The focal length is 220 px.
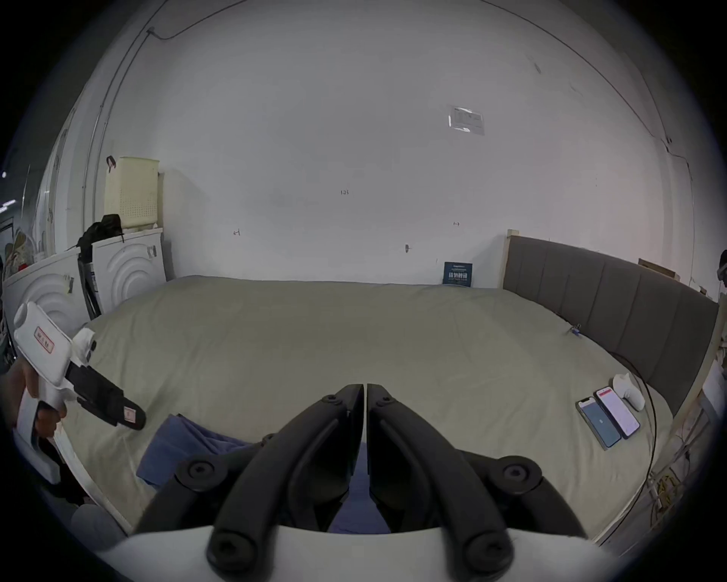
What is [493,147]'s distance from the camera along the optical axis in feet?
2.996

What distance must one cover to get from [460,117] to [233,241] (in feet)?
4.909

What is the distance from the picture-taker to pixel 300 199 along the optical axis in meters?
1.033

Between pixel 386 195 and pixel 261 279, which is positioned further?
pixel 261 279

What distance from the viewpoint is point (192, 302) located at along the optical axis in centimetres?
71.4

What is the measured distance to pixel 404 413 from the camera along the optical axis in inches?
2.97

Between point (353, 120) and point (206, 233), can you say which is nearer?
point (353, 120)

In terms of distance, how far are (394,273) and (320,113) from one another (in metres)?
0.981

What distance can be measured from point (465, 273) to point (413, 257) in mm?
327

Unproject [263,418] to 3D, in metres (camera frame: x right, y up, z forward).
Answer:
(-0.162, -0.206, 0.285)

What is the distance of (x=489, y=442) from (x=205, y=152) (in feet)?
5.757

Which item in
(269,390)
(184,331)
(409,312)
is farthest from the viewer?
(409,312)

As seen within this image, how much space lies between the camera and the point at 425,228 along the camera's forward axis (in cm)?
107.6

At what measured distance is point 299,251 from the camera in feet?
3.661

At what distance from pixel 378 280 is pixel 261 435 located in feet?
3.206

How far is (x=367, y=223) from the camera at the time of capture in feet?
3.519

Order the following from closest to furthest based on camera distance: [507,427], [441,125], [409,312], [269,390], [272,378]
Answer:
[507,427], [269,390], [272,378], [409,312], [441,125]

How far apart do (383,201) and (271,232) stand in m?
0.620

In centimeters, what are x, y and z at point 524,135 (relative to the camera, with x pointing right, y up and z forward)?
(102.0, 98.5, 86.0)

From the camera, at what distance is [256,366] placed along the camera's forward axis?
15.97 inches

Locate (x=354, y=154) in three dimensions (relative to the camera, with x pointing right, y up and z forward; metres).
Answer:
(-0.047, 0.702, 0.961)

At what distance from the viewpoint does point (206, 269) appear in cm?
114.3
